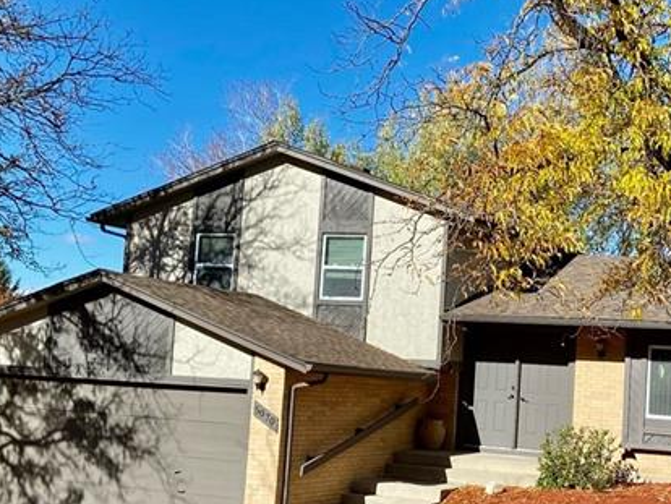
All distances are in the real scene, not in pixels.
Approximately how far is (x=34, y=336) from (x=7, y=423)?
163cm

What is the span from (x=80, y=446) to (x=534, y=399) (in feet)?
27.1

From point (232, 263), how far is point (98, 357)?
4190mm

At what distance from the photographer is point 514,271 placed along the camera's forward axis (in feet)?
36.0

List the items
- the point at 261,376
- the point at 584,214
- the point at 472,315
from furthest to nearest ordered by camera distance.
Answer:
the point at 472,315
the point at 261,376
the point at 584,214

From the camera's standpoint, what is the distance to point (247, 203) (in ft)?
71.4

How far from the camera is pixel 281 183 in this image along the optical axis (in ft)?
70.2

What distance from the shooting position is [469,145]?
1217 cm

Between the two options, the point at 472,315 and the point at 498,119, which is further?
the point at 472,315

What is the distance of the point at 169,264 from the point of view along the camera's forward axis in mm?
22406

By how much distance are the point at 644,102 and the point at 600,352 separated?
36.1 ft

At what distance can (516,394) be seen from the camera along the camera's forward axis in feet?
66.0

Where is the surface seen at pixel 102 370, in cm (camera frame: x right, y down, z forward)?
(-385, 200, 1829)

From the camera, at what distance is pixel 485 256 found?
13.0 metres

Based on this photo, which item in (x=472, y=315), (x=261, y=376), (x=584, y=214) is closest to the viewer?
(x=584, y=214)

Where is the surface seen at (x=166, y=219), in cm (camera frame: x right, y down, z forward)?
(-345, -65, 2260)

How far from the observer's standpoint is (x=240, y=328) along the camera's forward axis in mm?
16924

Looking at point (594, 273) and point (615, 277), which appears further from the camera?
point (594, 273)

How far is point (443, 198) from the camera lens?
12773mm

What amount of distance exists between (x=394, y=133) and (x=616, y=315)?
6712 mm

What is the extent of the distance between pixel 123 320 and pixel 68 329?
1.13 metres

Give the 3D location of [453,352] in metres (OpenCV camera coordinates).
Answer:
(2.26, 1.93, 20.10)

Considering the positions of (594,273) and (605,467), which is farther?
(594,273)
